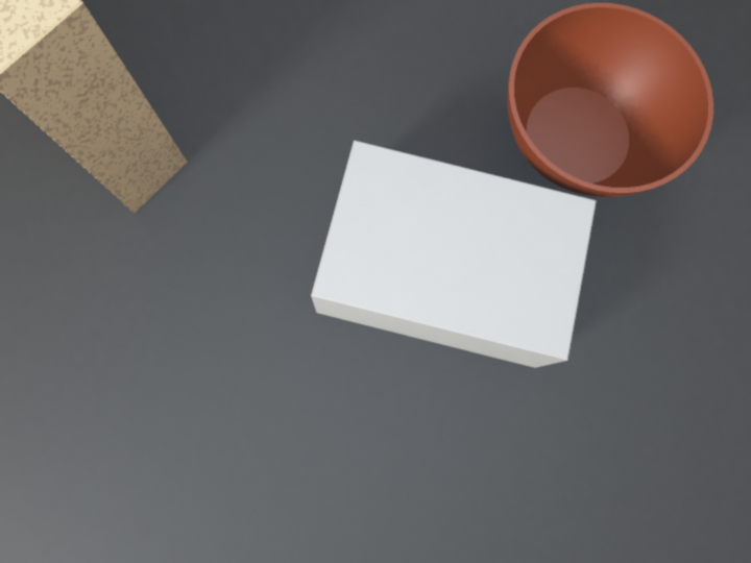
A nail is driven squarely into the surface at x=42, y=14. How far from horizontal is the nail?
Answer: 90°
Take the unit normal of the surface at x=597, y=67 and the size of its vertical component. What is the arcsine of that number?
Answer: 30°
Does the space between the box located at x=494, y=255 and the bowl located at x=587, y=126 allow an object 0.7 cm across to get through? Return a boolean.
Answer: false
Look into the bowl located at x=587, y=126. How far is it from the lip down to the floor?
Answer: 5.0 cm
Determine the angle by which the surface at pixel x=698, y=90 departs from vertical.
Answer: 10°
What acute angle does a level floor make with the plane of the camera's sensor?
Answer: 12°
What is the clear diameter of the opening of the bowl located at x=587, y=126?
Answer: 10.7 cm
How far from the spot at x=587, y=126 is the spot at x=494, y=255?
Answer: 13.0 cm
